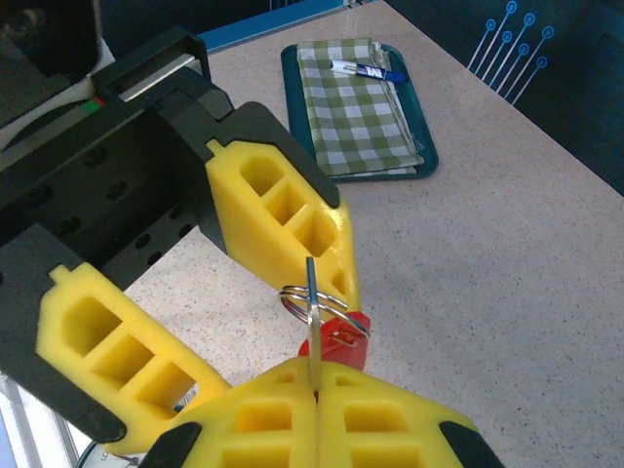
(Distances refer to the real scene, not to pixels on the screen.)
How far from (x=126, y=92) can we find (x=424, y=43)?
0.765 meters

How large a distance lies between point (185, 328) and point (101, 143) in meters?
0.372

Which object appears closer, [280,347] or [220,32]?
[280,347]

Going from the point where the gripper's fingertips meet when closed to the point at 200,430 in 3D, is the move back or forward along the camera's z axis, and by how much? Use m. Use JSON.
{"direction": "back", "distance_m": 0.031}

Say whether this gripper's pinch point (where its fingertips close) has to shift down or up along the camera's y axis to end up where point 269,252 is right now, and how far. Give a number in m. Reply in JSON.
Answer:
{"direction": "up", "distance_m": 0.030}

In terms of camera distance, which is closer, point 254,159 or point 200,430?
point 200,430

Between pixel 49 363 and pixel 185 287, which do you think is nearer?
pixel 49 363

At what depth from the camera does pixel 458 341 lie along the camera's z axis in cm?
45.5

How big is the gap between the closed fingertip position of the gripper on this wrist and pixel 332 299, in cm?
2.1

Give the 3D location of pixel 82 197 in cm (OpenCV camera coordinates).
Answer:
(-6.4, -1.1, 10.5)

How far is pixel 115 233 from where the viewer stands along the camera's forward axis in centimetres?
12.6

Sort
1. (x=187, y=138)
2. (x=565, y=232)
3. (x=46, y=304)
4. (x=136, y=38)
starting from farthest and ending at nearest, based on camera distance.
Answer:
(x=136, y=38)
(x=565, y=232)
(x=187, y=138)
(x=46, y=304)

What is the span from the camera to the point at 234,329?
1.449 ft

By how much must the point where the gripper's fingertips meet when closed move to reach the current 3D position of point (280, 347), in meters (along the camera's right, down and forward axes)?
(-0.039, 0.090, 0.342)

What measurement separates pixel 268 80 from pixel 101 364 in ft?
2.107

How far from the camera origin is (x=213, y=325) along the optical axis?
442 mm

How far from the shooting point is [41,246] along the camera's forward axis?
8.9cm

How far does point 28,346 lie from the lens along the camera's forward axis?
0.264 ft

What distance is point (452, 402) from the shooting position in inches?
16.57

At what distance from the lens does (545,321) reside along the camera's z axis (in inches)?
18.76

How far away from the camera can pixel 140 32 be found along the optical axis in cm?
65.5

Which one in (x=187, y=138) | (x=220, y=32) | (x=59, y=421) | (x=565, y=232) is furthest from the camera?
(x=220, y=32)

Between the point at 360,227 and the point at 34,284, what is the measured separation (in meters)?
0.456

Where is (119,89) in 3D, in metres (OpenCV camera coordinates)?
(-0.057, -0.044, 0.111)

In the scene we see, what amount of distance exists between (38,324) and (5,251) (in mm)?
20

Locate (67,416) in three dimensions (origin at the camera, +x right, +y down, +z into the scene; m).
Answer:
(-0.052, 0.038, 0.080)
